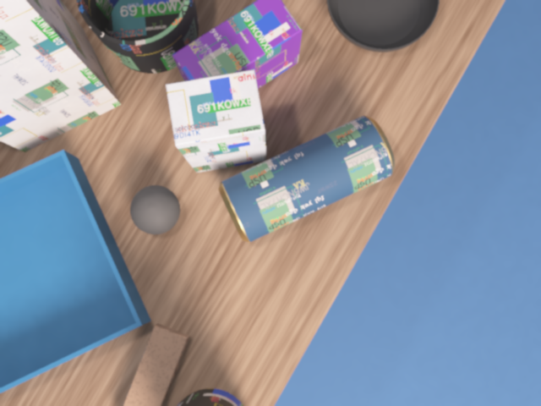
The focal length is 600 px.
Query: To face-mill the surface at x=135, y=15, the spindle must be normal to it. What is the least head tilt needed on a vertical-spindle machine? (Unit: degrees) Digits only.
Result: 0
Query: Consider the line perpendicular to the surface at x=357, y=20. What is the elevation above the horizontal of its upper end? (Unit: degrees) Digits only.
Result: 90
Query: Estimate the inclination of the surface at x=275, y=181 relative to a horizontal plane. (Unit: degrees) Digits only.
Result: 12
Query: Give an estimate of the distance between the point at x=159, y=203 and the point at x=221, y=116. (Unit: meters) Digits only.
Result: 0.11
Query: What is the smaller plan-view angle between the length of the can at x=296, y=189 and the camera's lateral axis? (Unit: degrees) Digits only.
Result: 25
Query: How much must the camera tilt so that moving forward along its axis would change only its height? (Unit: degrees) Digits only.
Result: 6
